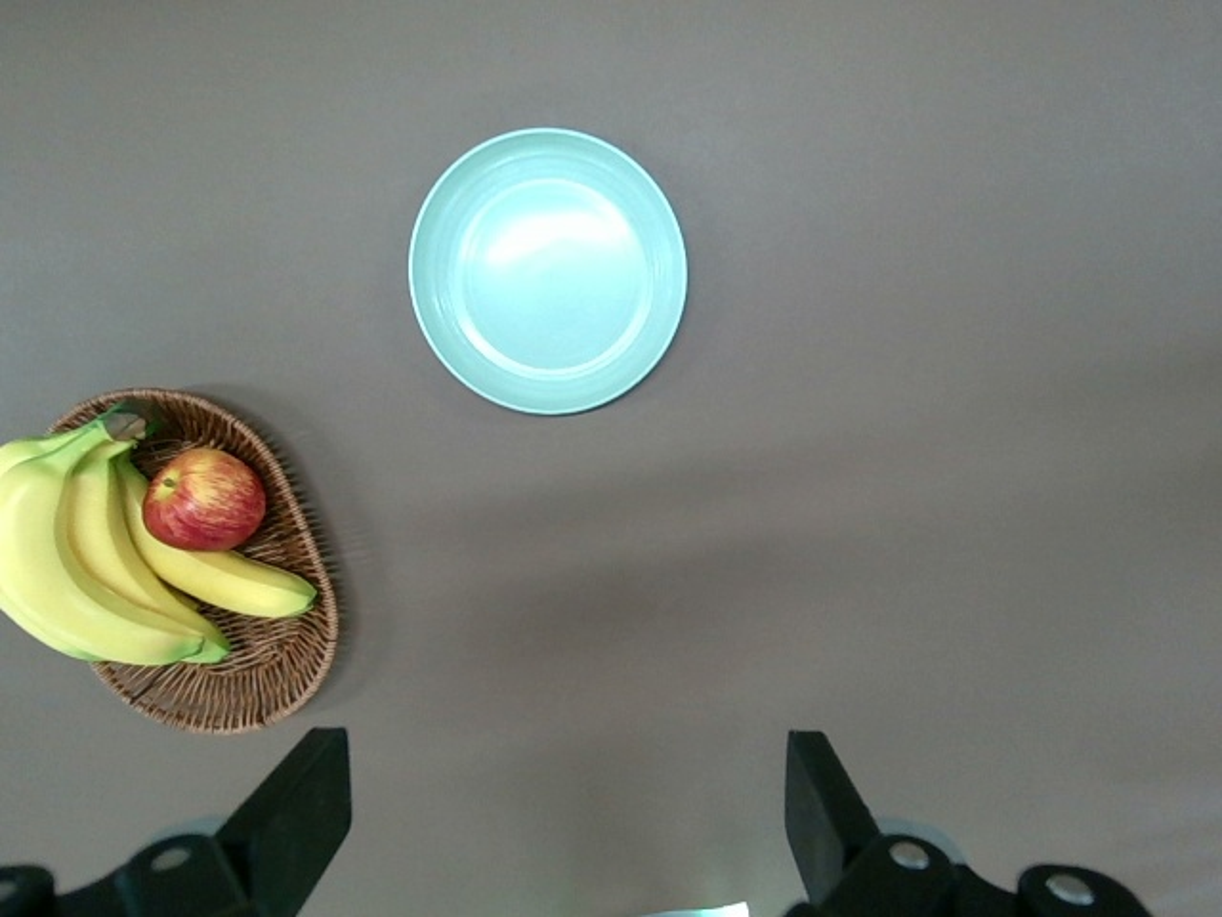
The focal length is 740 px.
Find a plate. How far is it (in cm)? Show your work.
Pixel: (545, 256)
Opposite edges: (547, 128), (547, 413)
Span in pixels = 413 − 128 = 285 px
Real span ≈ 19.8 cm
Distance = focal length × real span ÷ span in pixels = 740 × 19.8 ÷ 285 = 51.4 cm
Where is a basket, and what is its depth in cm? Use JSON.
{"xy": [277, 663], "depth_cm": 59.8}
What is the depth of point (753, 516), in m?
0.583
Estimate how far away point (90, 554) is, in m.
0.503
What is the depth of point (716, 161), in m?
0.532
